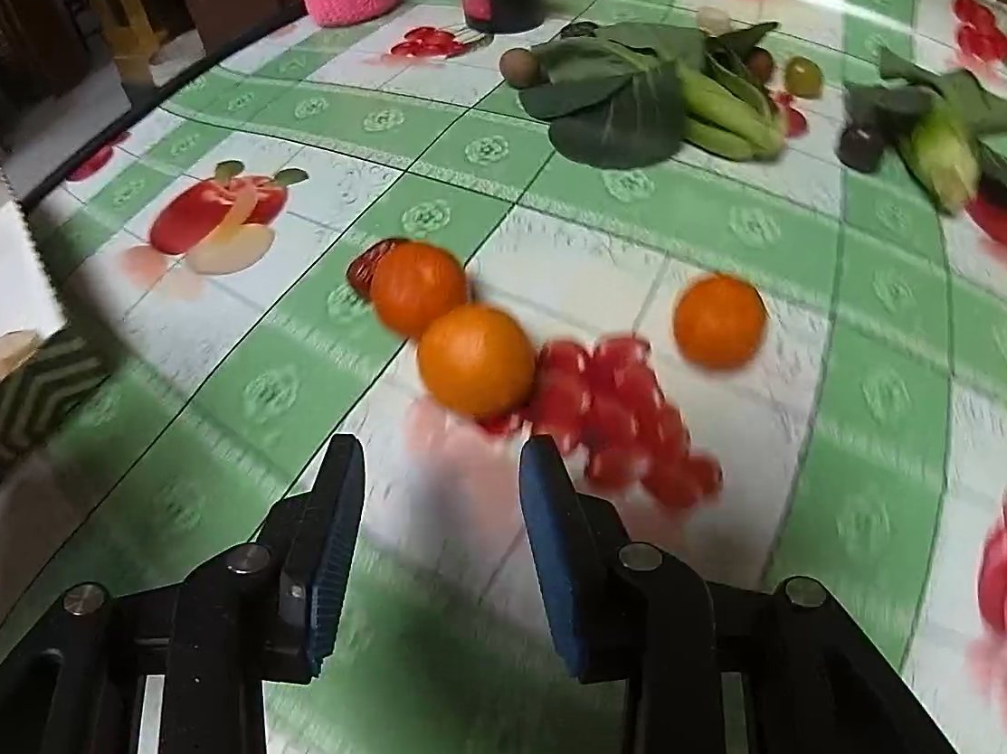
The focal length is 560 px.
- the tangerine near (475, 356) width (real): 3.2 centimeters
